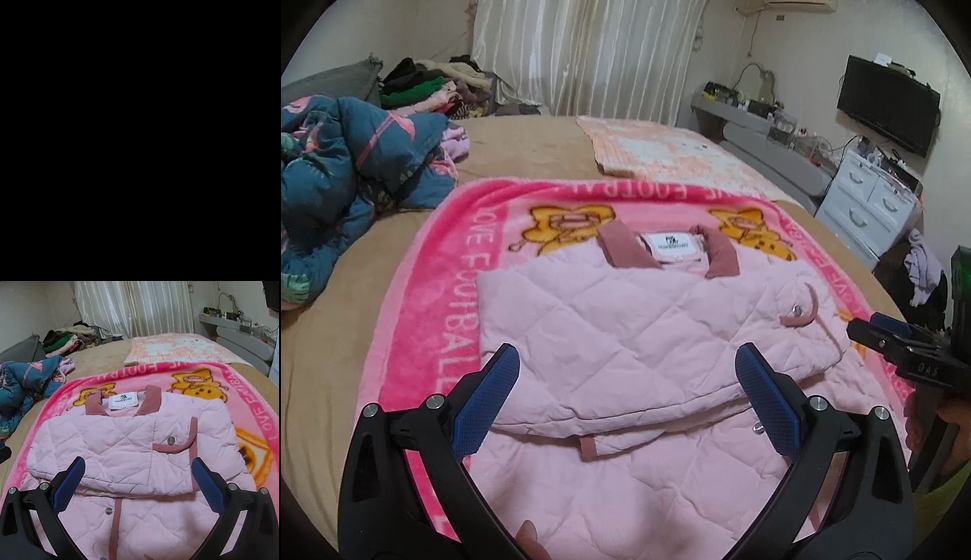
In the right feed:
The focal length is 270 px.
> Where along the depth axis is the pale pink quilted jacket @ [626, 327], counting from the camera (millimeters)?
Along the camera's viewing axis, the pale pink quilted jacket @ [626, 327] is 240 millimeters out.
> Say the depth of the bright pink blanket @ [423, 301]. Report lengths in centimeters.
The bright pink blanket @ [423, 301] is at a depth of 29.8 centimeters.
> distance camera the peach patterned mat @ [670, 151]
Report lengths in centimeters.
The peach patterned mat @ [670, 151] lies at roughly 99.1 centimeters from the camera.
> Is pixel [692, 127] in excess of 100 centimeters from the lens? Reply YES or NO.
YES.
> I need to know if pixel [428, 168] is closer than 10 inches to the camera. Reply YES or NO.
NO.
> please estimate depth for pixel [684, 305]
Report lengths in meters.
Pixel [684, 305] appears at a camera distance of 0.271 meters.
